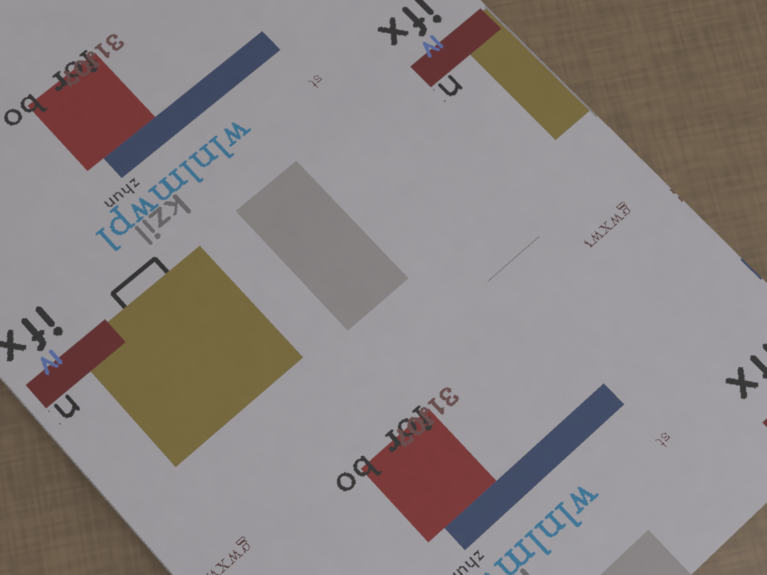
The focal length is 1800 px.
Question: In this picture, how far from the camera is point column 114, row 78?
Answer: 50.2 cm

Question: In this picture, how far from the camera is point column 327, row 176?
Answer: 49.5 cm

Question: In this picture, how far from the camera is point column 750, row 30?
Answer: 52.6 cm

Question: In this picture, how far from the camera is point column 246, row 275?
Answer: 48.6 cm

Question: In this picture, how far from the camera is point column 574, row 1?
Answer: 52.8 cm

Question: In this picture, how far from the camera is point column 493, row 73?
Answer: 50.5 cm

